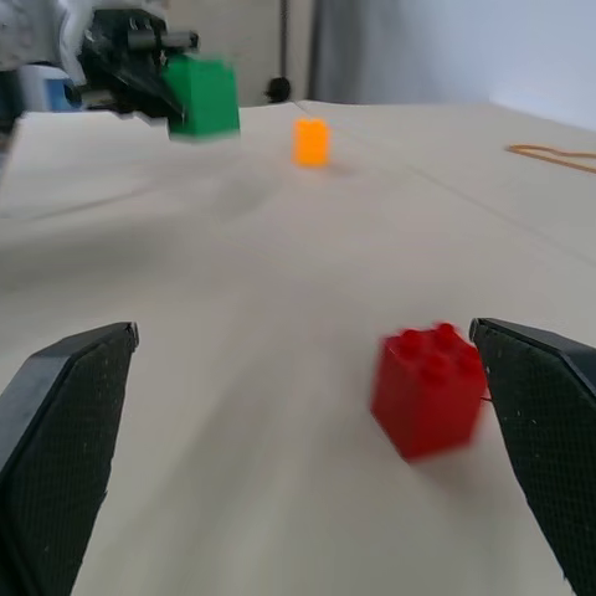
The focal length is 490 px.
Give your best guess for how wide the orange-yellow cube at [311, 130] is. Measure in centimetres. approximately 3.2 cm
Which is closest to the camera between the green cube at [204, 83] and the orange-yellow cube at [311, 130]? the green cube
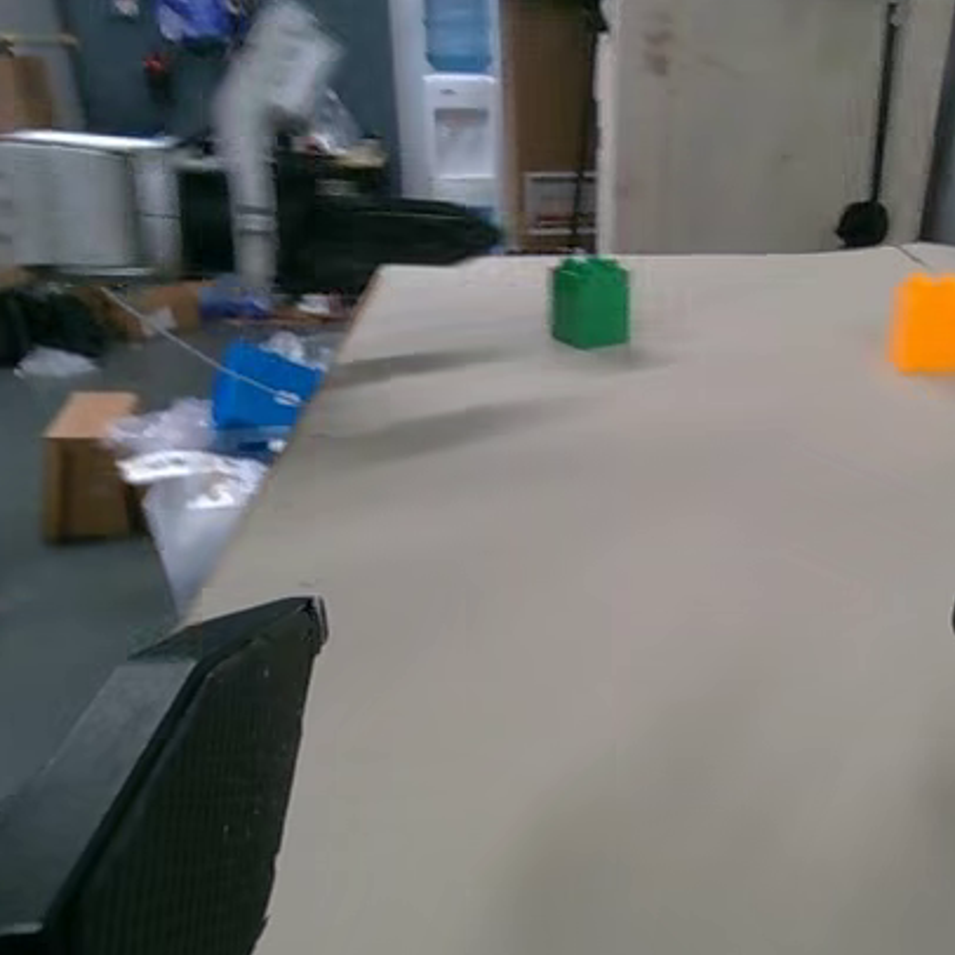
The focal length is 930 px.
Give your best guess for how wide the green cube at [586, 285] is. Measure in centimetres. approximately 4.0 cm
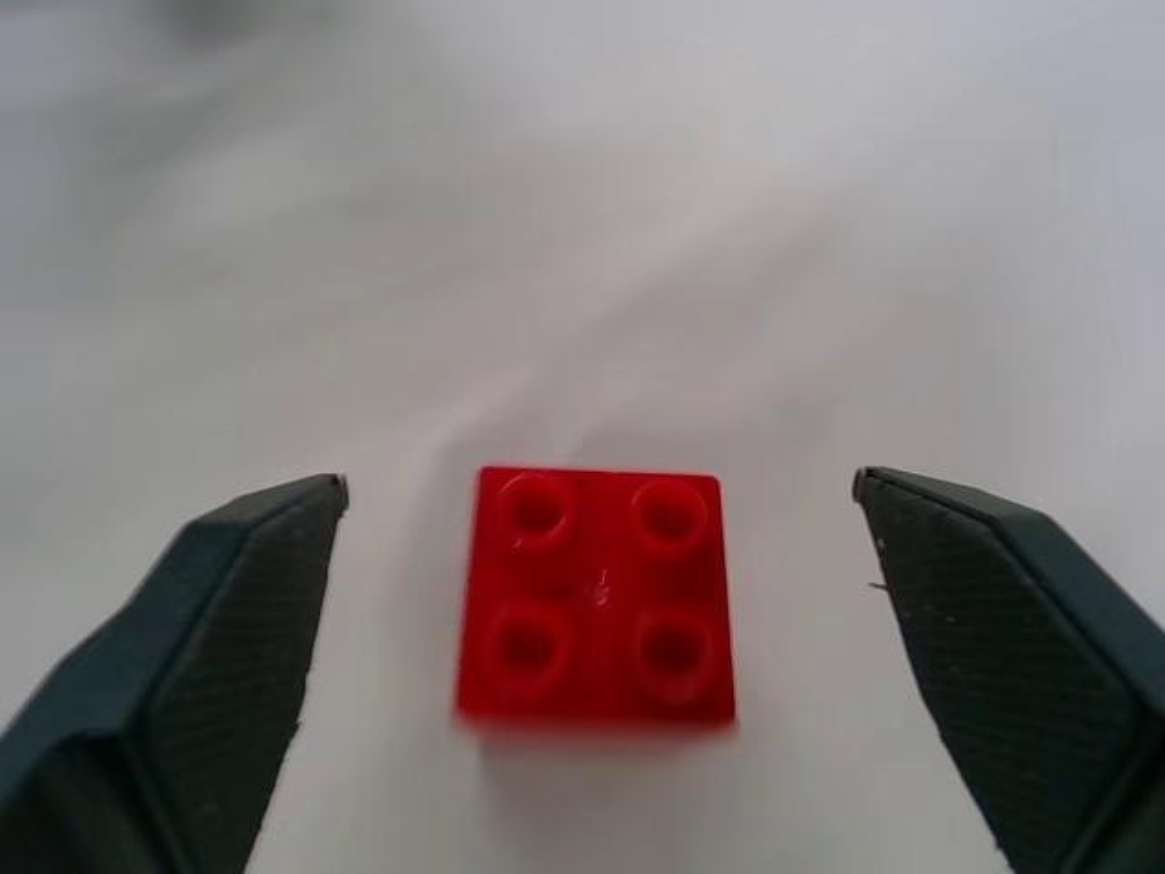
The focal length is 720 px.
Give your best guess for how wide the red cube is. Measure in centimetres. approximately 3.6 cm
